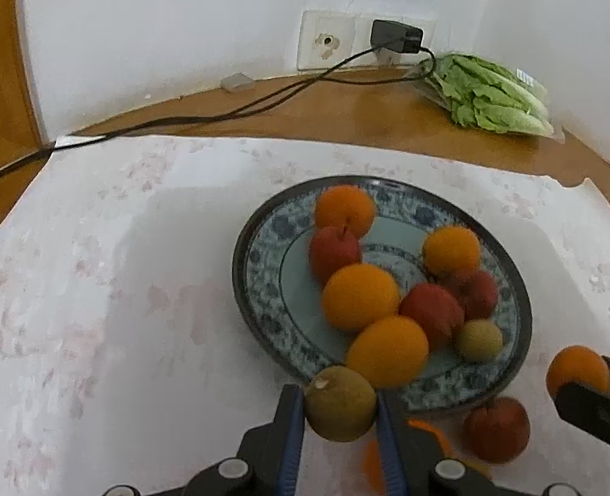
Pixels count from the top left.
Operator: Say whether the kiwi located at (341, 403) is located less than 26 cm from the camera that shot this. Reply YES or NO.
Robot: YES
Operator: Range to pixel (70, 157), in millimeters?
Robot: Maybe 298 mm.
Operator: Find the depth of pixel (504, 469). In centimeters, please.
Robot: It's roughly 14.2 cm from the lens.
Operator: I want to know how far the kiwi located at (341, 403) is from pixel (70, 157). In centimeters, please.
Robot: Around 33.1 cm.
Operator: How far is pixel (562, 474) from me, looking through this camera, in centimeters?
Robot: Approximately 13.7 cm.
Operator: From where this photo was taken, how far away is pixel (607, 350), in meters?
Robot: Estimated at 0.197 m.
